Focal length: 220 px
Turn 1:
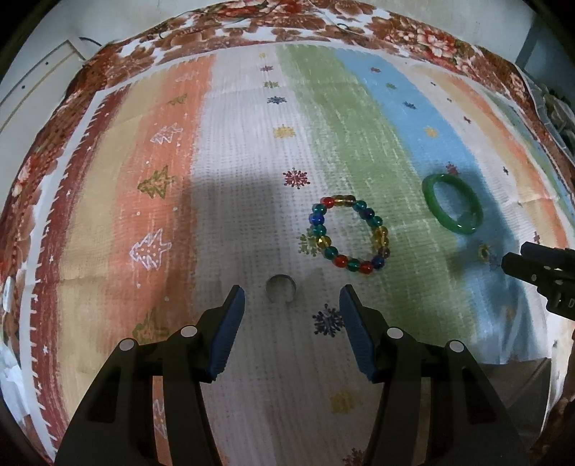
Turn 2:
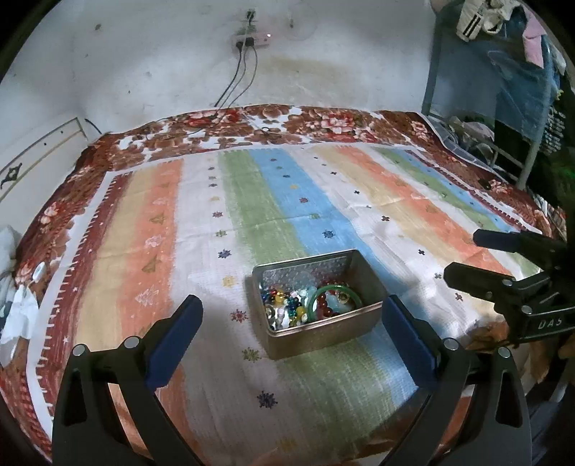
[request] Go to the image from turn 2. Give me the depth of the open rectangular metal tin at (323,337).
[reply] Its depth is about 222 millimetres.
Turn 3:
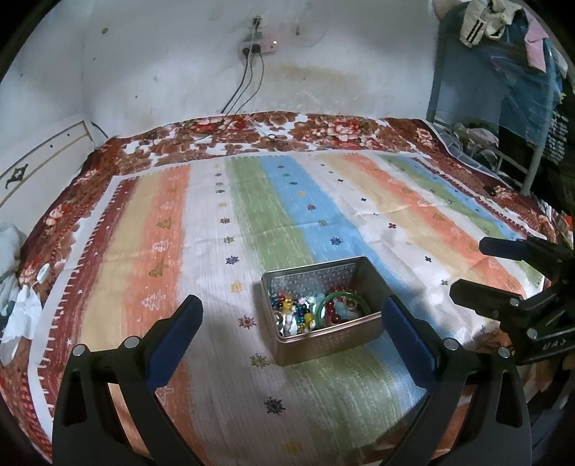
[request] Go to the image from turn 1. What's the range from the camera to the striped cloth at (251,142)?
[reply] The depth is 201 millimetres.
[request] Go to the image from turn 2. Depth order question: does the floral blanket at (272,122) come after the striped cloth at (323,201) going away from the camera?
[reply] yep
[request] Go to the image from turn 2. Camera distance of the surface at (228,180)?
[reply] 543 millimetres or so.
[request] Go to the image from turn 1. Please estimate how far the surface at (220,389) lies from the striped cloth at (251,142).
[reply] About 212 millimetres apart.
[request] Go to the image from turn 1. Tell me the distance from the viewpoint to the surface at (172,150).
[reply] The depth is 198 millimetres.
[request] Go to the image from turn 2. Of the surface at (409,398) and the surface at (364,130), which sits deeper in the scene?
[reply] The surface at (364,130) is the farther one.
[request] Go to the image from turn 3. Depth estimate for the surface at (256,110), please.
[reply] About 1014 millimetres.
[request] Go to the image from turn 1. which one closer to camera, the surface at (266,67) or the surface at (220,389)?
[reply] I'd say the surface at (220,389).
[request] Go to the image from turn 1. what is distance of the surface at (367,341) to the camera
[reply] 74 millimetres, roughly.
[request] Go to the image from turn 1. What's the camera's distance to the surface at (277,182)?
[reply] Around 184 millimetres.
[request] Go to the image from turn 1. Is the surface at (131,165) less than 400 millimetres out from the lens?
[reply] yep
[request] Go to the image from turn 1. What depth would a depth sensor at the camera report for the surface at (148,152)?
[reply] That's 199 millimetres.
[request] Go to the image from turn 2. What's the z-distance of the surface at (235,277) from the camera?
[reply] Maybe 320 millimetres.
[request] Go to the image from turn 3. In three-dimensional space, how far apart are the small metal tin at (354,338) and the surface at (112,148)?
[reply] Somewhere around 1169 millimetres.
